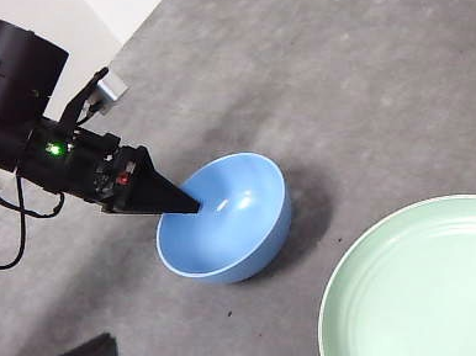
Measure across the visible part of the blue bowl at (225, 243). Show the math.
Actual span ≈ 12.8 cm
Edge pixels: (192, 277), (267, 159)
Apparent span = √((267 − 192)² + (277 − 159)²) = 140 px
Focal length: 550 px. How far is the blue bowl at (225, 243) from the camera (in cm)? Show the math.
Depth = focal length × actual span / apparent span = 550 × 12.8 / 140 = 50.3 cm
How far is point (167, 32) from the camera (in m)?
0.85
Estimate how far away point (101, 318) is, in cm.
56.6
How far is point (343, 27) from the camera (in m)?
0.67
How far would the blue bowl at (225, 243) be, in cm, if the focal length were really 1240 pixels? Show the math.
Depth = focal length × actual span / apparent span = 1240 × 12.8 / 140 = 113.4 cm
